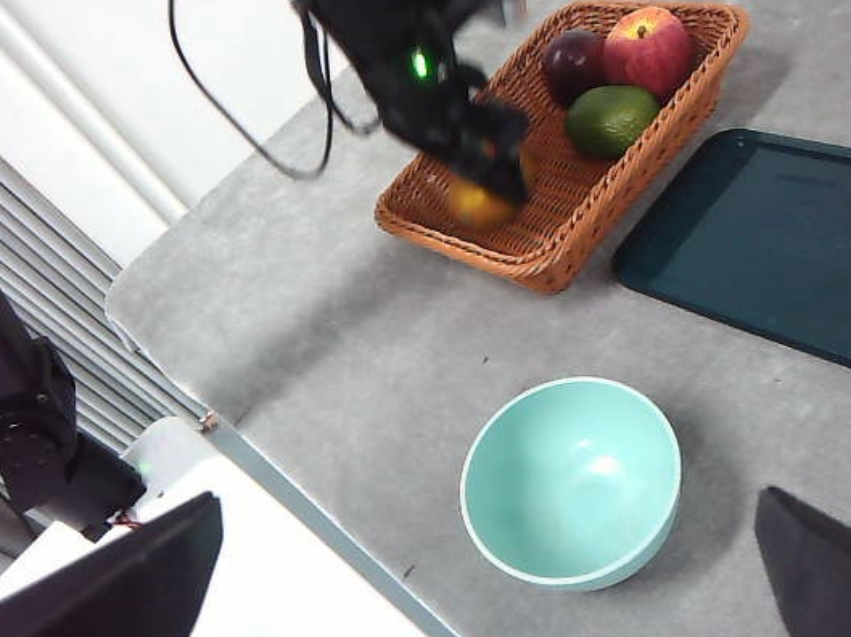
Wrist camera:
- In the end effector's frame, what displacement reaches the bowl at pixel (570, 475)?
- 48 millimeters to the right, 161 millimeters down and 268 millimeters forward
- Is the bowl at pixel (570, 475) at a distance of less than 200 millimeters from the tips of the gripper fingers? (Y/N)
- N
